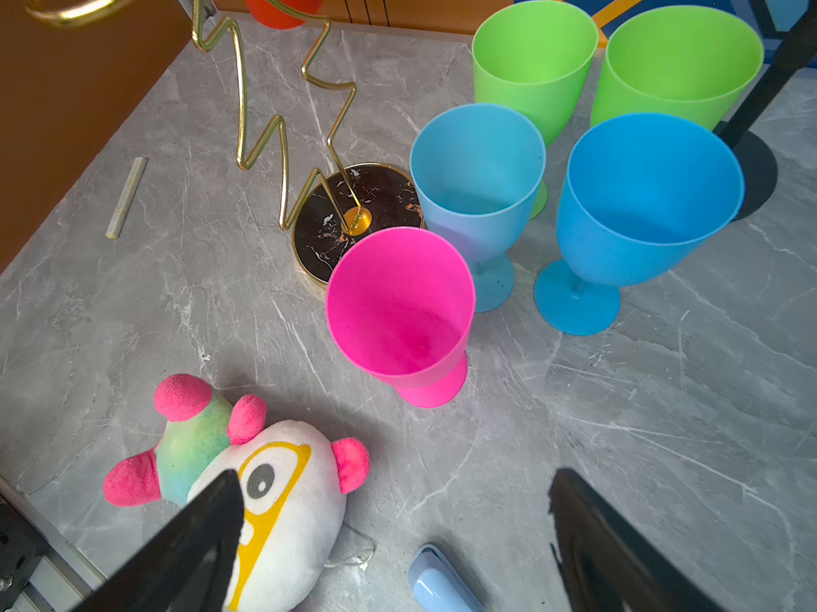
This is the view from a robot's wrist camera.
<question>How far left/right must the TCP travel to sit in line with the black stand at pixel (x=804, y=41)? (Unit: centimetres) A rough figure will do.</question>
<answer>About 28 centimetres to the right, I think.</answer>
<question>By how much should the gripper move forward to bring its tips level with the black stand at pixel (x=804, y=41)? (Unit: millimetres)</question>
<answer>221 millimetres ahead.</answer>
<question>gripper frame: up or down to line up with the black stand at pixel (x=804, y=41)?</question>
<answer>The gripper should go up.</answer>
